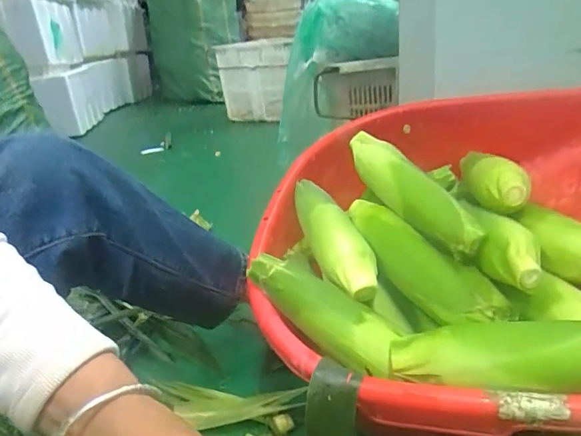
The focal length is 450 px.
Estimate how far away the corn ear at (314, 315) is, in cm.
41.8
